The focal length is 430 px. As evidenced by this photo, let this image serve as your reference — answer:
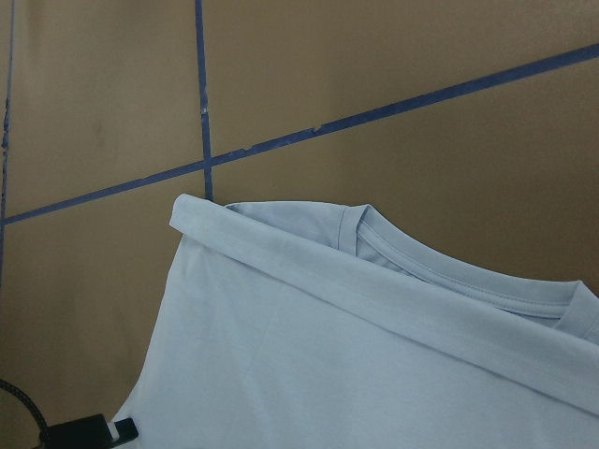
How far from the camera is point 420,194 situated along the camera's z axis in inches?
13.80

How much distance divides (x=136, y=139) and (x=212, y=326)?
0.841 feet

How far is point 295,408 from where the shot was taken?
0.360 meters

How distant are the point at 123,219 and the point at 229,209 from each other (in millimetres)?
175

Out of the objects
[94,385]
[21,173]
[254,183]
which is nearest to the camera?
[254,183]

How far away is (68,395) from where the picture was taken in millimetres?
521

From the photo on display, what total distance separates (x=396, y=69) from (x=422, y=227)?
13.9 centimetres

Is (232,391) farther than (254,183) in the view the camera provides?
No

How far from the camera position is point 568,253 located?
0.973 ft

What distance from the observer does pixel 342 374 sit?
0.348 metres

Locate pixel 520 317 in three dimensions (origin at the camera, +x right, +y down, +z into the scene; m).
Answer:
(0.140, 0.060, 0.275)

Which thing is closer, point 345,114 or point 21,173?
point 345,114

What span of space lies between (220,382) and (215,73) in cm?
31.9

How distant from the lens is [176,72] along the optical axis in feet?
1.650

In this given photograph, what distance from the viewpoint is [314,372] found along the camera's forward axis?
36.0 centimetres

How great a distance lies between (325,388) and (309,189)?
173mm

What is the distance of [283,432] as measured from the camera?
1.178 feet

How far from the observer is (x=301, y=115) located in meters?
0.411

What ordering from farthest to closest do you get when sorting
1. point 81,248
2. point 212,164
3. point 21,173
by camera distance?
point 21,173 > point 81,248 > point 212,164

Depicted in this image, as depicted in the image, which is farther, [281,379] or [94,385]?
[94,385]

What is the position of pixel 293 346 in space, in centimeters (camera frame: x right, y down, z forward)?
(-0.6, 10.6, 37.2)

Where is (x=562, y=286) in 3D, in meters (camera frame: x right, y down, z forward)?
(0.160, 0.039, 0.263)

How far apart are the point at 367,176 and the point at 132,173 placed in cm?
29.5
